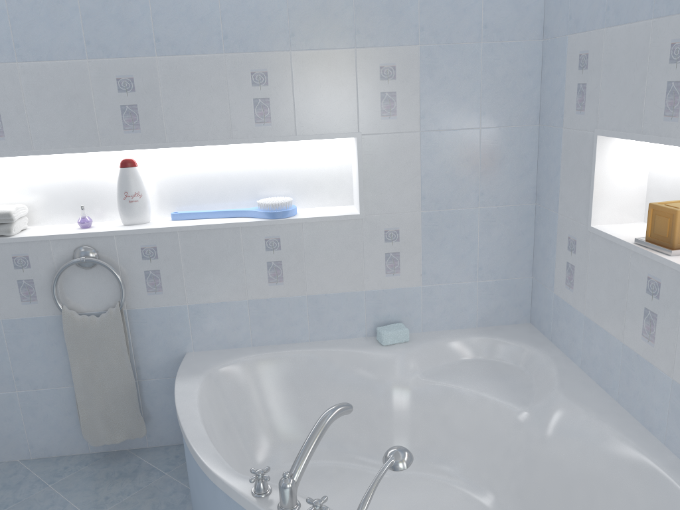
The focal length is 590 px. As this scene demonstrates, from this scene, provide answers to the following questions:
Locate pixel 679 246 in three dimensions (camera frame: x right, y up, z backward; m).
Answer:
(0.99, 0.02, -1.72)

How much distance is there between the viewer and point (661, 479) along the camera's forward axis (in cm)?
165

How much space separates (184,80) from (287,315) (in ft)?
3.42

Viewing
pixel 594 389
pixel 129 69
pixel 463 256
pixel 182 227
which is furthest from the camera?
pixel 463 256

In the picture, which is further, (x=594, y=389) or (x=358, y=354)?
(x=358, y=354)

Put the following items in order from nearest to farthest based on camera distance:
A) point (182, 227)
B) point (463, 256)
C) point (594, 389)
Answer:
1. point (594, 389)
2. point (182, 227)
3. point (463, 256)

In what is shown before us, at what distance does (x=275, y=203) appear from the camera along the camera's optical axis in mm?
2443

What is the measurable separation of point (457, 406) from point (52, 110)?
1.94 meters

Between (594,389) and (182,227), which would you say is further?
(182,227)

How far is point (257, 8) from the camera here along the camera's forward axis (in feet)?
7.28

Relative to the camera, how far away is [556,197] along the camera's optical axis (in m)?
2.34

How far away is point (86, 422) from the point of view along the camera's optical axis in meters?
2.49

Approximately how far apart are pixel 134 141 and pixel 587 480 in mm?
2012

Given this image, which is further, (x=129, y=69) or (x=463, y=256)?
(x=463, y=256)

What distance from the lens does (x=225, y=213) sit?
2.51 meters

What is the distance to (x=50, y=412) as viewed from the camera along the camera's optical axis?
256 centimetres

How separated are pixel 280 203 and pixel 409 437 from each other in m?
1.10

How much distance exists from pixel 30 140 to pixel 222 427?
52.6 inches

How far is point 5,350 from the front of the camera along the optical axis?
2.47 m

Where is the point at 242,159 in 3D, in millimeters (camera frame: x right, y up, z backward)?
(-424, 412, -2547)

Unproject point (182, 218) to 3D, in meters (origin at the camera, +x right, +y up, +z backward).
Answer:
(-0.67, 0.15, -2.51)

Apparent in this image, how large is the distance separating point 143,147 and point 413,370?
141cm

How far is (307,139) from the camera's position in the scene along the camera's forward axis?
2.36 m
